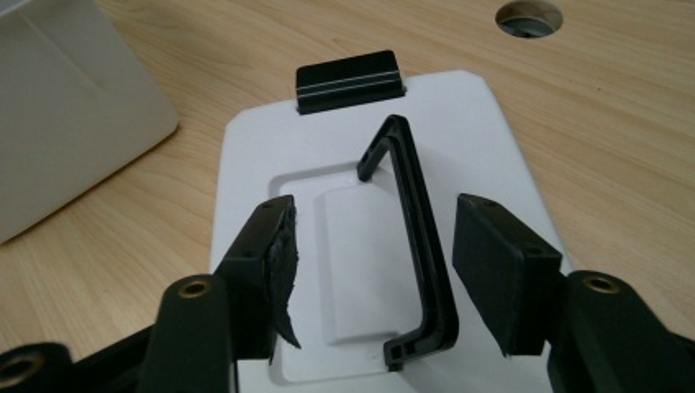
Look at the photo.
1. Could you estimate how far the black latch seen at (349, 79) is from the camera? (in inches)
8.7
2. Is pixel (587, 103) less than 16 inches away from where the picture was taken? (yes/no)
yes
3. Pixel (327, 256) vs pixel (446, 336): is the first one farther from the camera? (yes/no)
yes
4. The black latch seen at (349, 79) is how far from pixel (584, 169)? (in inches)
6.0
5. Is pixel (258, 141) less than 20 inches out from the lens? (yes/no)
yes
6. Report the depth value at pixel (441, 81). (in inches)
9.0
